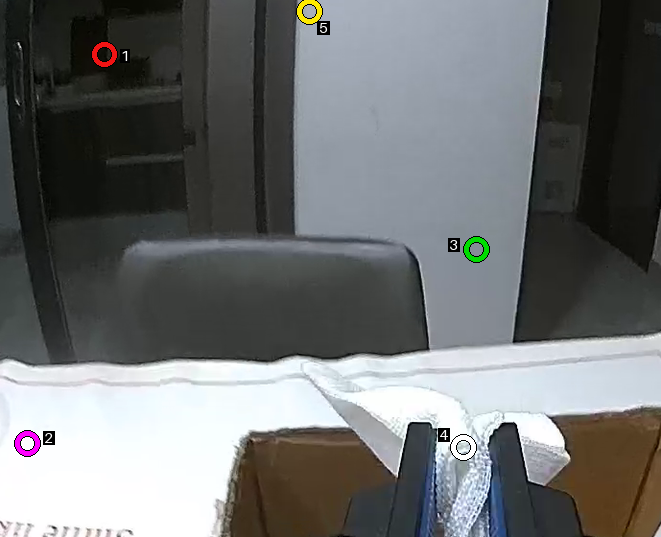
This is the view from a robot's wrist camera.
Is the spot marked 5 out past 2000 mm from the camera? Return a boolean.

false

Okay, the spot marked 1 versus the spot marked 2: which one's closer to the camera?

the spot marked 2

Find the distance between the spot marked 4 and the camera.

~126 mm

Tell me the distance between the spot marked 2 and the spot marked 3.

~1187 mm

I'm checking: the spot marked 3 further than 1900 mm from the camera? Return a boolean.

false

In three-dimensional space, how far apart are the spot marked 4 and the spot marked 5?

~1266 mm

